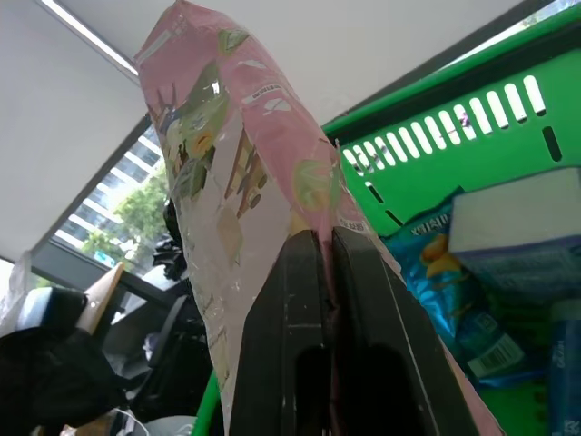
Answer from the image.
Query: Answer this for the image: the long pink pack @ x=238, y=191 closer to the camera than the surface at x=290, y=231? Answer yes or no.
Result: No
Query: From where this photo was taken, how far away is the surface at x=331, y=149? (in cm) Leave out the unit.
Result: 12.8
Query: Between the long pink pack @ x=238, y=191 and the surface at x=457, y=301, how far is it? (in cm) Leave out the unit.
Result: 16.8
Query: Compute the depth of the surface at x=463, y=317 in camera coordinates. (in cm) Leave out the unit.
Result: 22.3
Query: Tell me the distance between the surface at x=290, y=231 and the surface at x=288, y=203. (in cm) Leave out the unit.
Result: 1.1
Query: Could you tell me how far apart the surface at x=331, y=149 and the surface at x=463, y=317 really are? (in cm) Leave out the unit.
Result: 15.9
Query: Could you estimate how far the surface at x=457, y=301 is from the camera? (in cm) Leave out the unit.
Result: 22.6
